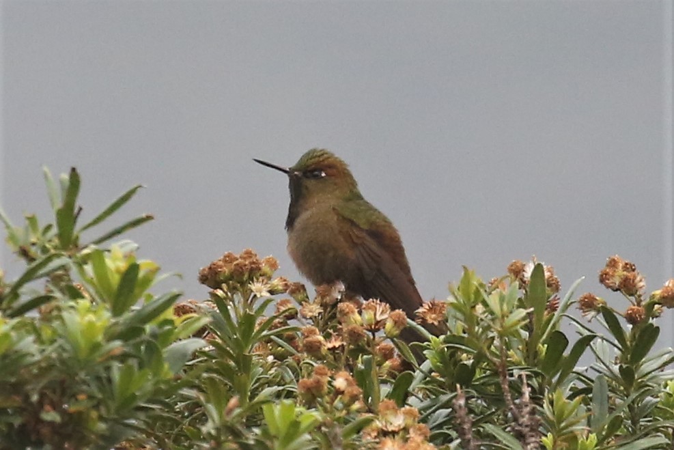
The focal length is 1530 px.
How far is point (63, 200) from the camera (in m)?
0.53
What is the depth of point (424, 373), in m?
0.59
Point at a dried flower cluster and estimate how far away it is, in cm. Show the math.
Pixel: (526, 270)
Edges: (508, 265), (559, 283)
Size in pixels = √((559 − 508)² + (283 − 265)²) = 54 px
Real size ≈ 2.1 cm
Distance from the camera = focal length × real size / size in pixels = 1530 × 2.1 / 54 = 59.5 cm
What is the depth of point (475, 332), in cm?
57.3
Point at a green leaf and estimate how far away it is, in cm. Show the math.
Pixel: (537, 306)
Edges: (532, 362), (539, 263)
Size in pixels = √((539 − 532)² + (362 − 263)²) = 99 px
Real size ≈ 3.8 cm
Distance from the camera = focal length × real size / size in pixels = 1530 × 3.8 / 99 = 58.7 cm
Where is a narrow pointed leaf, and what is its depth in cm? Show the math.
Pixel: (68, 211)
Edges: (62, 248), (74, 168)
Size in pixels = √((74 − 62)² + (248 − 168)²) = 81 px
Real size ≈ 2.8 cm
Distance from the camera = focal length × real size / size in pixels = 1530 × 2.8 / 81 = 52.9 cm
